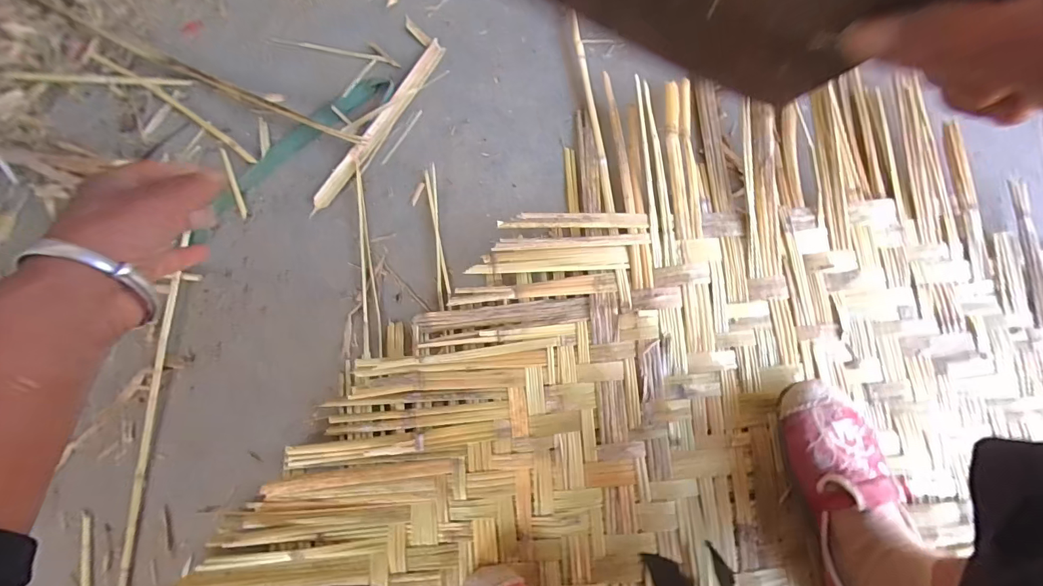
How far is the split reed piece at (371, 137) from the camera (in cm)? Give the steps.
Endpoints: (443, 46), (315, 214)
Actual span: about 24.5 cm
Span in the image = sqrt((443 - 315)^2 + (214 - 46)^2) = 211 px
Focal length: about 440 px
Distance from the camera = focal length * actual span / span in the image = 440 * 24.5 / 211 = 51.1 cm
